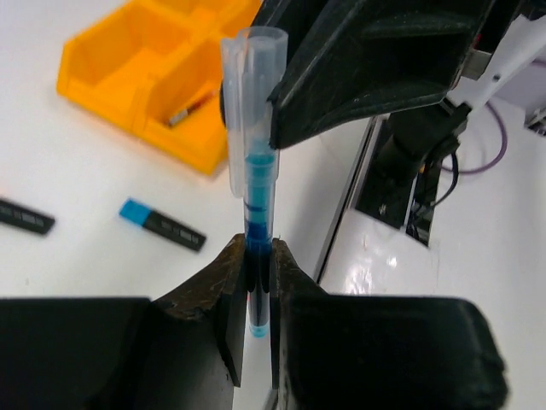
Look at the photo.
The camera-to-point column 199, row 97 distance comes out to 0.513 m.
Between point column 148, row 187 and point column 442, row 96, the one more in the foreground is point column 442, row 96.
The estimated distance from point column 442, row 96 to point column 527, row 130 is 0.672 m.
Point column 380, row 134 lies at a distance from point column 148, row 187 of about 0.361 m.
